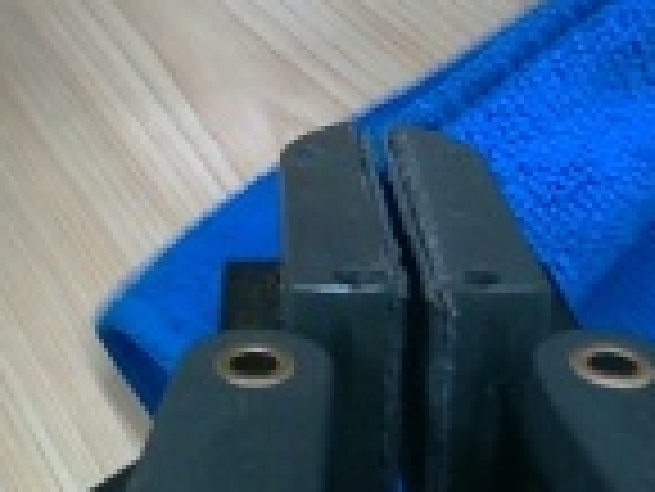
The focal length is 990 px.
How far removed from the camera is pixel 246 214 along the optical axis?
0.564ft

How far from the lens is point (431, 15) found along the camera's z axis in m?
0.202

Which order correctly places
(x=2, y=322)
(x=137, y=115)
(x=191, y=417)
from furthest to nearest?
(x=137, y=115), (x=2, y=322), (x=191, y=417)

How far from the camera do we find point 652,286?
166mm

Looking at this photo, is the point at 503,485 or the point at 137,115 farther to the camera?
the point at 137,115

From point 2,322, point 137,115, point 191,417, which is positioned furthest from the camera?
point 137,115

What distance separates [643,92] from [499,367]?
10.1 cm

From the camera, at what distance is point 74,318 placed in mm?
173

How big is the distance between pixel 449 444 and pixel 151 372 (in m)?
0.092

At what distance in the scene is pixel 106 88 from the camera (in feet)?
0.654

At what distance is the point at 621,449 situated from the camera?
6.2 centimetres

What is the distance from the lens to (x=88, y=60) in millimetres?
203

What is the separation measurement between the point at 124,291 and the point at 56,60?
0.209 ft

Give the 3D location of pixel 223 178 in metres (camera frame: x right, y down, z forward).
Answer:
(-0.020, -0.013, 0.185)

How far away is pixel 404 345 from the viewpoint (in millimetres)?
82

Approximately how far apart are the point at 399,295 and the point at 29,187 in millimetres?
128

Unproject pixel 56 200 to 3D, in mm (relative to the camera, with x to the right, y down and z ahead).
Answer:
(-52, -9, 186)

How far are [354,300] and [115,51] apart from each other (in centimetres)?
14.3

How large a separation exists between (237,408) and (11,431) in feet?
0.357

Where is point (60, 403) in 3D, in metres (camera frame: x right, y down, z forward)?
(-0.044, 0.026, 0.164)

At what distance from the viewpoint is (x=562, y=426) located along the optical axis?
0.214 feet

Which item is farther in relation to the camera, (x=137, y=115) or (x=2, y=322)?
(x=137, y=115)

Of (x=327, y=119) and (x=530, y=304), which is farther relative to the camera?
(x=327, y=119)
